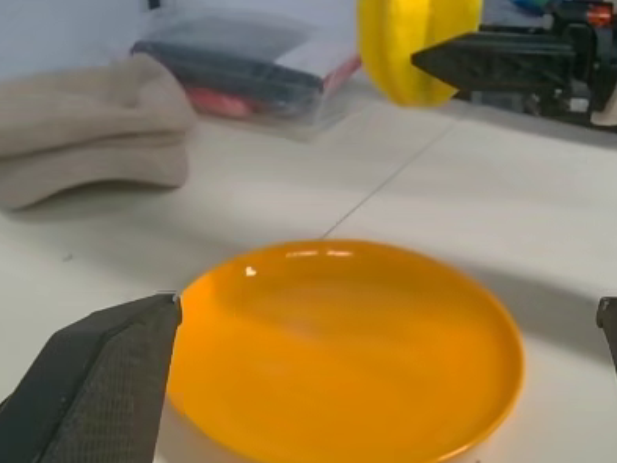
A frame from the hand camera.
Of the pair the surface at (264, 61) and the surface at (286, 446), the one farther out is the surface at (264, 61).
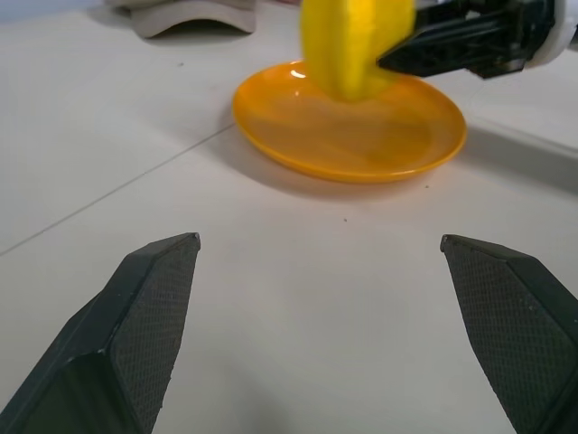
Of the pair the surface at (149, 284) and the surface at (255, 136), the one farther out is the surface at (255, 136).
